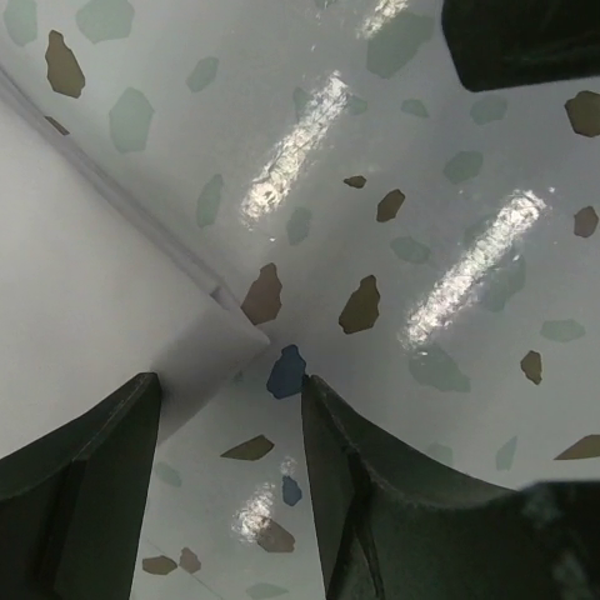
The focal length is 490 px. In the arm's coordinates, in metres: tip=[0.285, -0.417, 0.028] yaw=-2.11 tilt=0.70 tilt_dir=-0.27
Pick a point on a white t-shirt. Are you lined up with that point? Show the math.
White t-shirt: pixel (10, 288)
Where the gripper would land if lowered vertically: (229, 383)
Offset right in the picture ≈ -0.069 m
Offset up in the picture ≈ 0.028 m
Picture right, in the arm's axes = (cos(yaw), sin(yaw)) = (cos(-2.11), sin(-2.11)) = (-0.513, -0.858)
Picture up, in the arm's axes = (-sin(yaw), cos(yaw)) = (0.858, -0.513)
Move = offset right × picture right + offset up × picture up = -0.069 × (-0.513, -0.858) + 0.028 × (0.858, -0.513) = (0.059, 0.045) m
New position = tip + move = (0.285, -0.417) + (0.059, 0.045) = (0.344, -0.372) m
Length of the move = √(0.059² + 0.045²) = 0.074 m
Lined up (within 0.02 m)? 0.074 ≥ 0.02, so no
